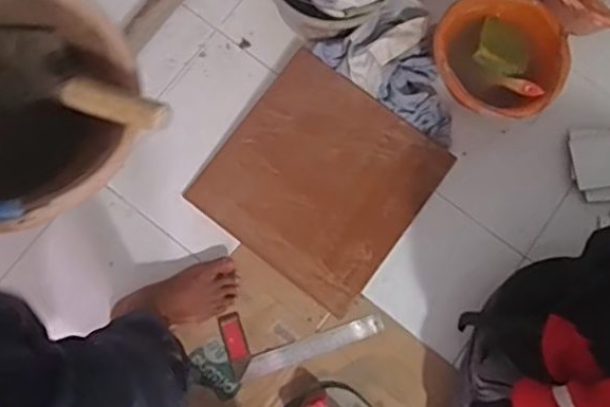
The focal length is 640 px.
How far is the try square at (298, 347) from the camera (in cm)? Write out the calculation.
Endpoints: (235, 372), (383, 324)
Actual span ≈ 30.5 cm
Span in the image = √((383 − 235)² + (372 − 324)²) = 156 px
Depth = focal length × actual span / span in the image = 640 × 30.5 / 156 = 125.1 cm
